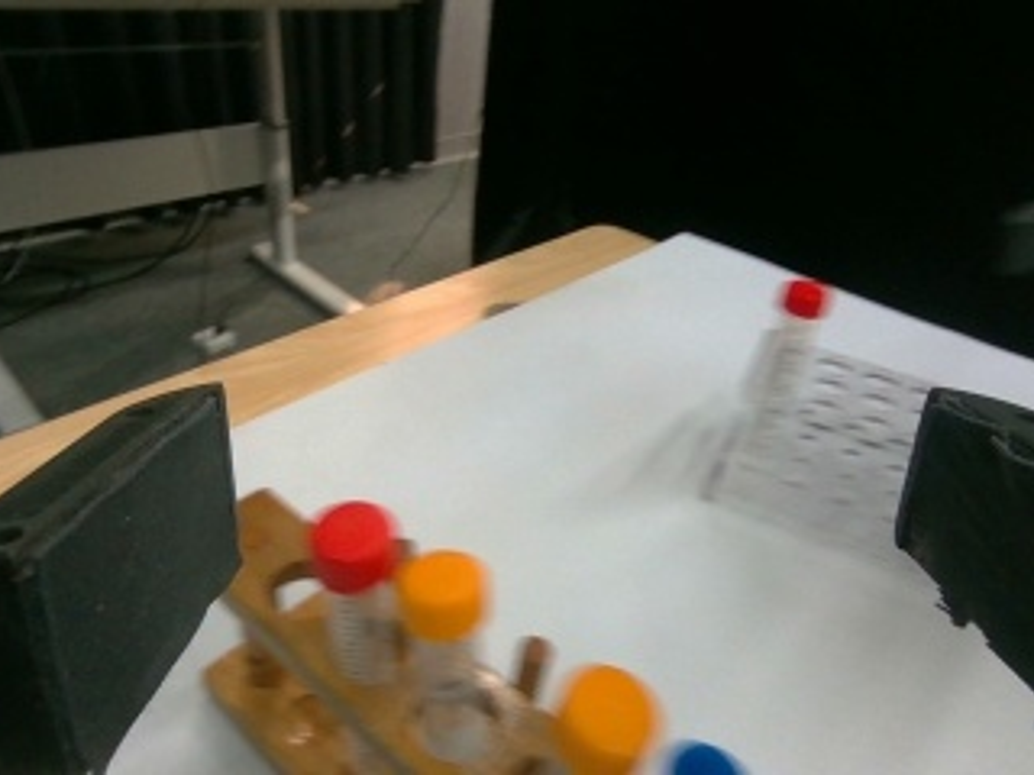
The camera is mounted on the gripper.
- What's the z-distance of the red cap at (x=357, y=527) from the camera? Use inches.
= 6.5
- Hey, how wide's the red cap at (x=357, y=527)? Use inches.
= 0.7
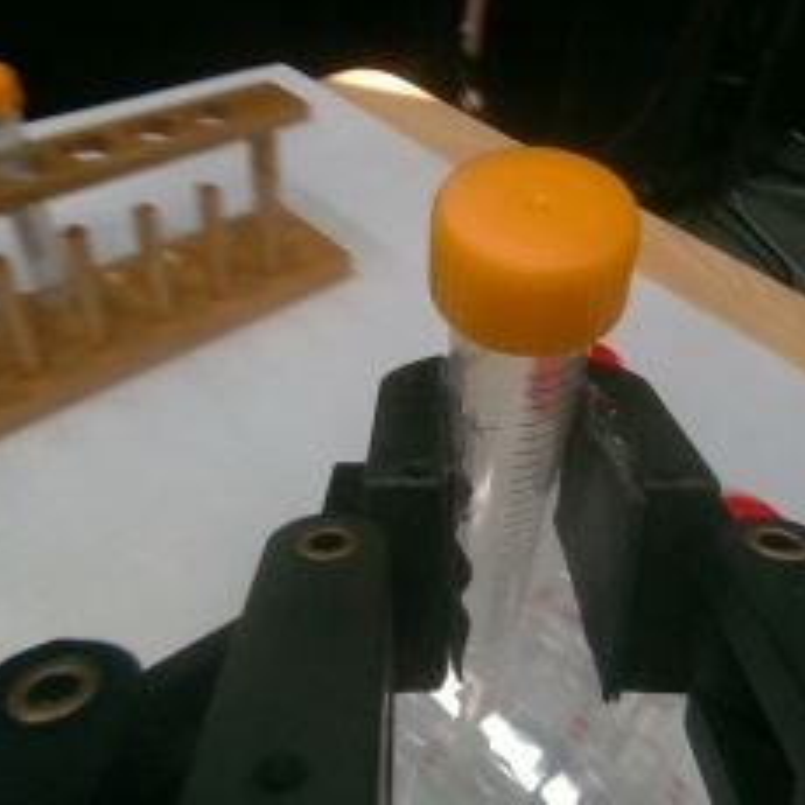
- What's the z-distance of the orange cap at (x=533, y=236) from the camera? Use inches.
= 2.3
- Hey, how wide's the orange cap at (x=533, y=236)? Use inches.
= 0.6
